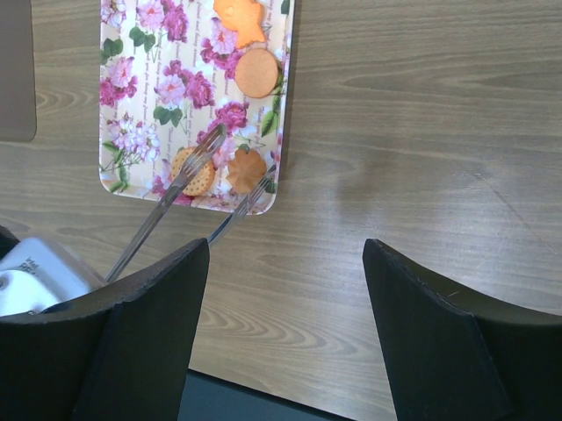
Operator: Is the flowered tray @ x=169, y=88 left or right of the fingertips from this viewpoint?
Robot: Left.
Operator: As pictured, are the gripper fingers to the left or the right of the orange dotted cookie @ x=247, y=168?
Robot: Right.
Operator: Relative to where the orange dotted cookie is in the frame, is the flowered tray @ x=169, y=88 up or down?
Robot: Up.
